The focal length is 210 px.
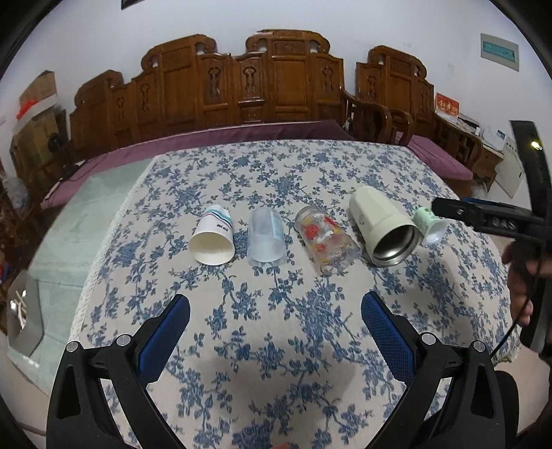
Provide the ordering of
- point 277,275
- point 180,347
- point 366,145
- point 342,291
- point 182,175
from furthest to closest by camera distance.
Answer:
point 366,145 → point 182,175 → point 277,275 → point 342,291 → point 180,347

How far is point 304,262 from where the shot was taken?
0.335 metres

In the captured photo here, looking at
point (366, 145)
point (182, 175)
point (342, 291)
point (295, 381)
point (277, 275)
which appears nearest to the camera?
point (295, 381)

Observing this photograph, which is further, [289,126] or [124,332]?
[289,126]

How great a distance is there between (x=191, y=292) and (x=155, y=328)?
0.232 m

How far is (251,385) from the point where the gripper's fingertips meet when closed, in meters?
0.165

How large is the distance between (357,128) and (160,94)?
1.234m

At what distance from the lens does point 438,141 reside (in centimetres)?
114.0

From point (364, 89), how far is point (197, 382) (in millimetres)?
1618

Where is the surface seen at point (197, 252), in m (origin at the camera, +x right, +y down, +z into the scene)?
(-0.121, 0.028, 0.313)

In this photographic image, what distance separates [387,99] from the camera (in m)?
1.116

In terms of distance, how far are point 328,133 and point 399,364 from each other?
1.164 metres

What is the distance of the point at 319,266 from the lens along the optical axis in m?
0.319

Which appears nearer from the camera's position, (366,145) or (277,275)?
(277,275)

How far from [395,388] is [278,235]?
276 mm

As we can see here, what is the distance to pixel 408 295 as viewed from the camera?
0.282 metres

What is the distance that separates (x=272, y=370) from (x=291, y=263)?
16.6cm

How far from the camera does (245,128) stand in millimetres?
1104

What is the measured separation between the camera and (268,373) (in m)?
0.217

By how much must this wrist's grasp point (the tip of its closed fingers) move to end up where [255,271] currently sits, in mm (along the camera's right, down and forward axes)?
(-30, 22, 191)

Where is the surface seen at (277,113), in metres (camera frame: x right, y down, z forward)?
(0.009, -0.753, 1.166)

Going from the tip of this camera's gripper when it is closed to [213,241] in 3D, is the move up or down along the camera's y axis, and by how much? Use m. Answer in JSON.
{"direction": "up", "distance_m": 0.024}

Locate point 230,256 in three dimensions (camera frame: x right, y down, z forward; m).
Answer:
(-0.070, 0.034, 0.322)

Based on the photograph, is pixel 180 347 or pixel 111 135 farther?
pixel 111 135

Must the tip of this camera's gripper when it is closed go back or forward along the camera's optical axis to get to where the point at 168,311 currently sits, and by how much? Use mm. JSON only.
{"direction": "back", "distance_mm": 40}

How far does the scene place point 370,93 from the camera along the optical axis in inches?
43.46

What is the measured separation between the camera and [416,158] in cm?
64.8
